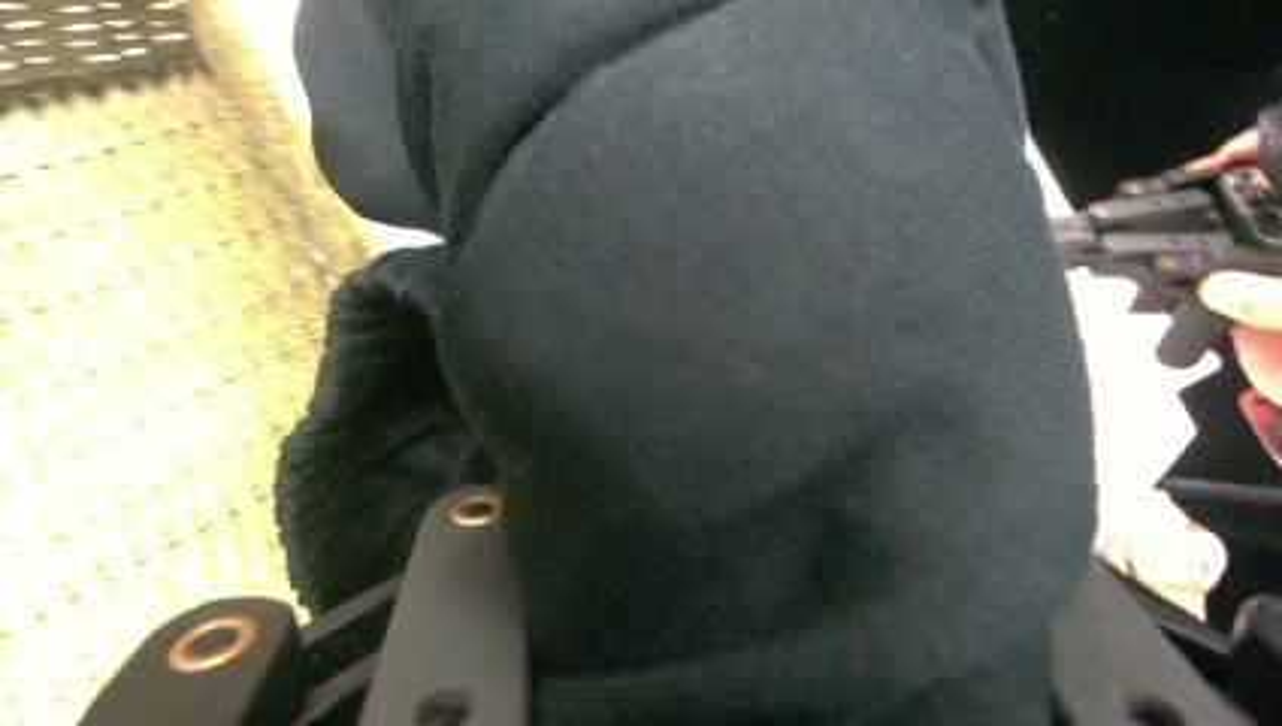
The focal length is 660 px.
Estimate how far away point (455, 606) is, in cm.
7.0
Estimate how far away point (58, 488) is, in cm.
23.0
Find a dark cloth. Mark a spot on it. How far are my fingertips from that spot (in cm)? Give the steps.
Where the fingertips would meet: pixel (697, 406), depth ≈ 11.4 cm
Dark cloth: pixel (760, 349), depth ≈ 5.7 cm
Ahead = object depth - fingertip depth = 5.7 - 11.4 = -5.7 cm
Right of the fingertips ≈ 0.1 cm
Down from the fingertips ≈ -0.9 cm
Distance = √(ahead² + right² + down²) = √((-5.7)² + 0.1² + (-0.9)²) = 5.8 cm
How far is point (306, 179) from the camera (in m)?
0.280
